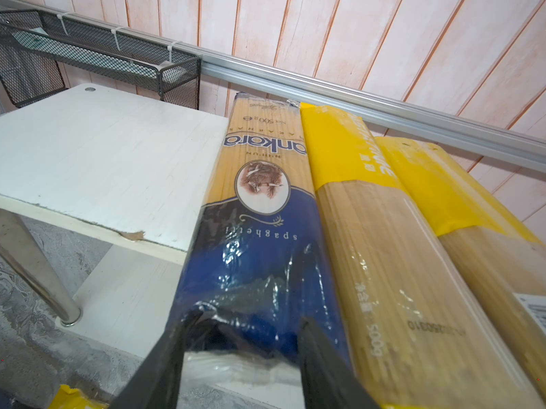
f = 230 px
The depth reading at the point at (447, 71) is 35.8 cm.
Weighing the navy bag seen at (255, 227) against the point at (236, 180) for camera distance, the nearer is the navy bag seen at (255, 227).
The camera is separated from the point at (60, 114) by 20.7 cm.
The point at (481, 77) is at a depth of 35.6 cm.
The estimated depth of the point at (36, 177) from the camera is 14.6 cm.
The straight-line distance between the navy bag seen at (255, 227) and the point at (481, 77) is 40.1 cm.
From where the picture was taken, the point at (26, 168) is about 14.8 cm away.
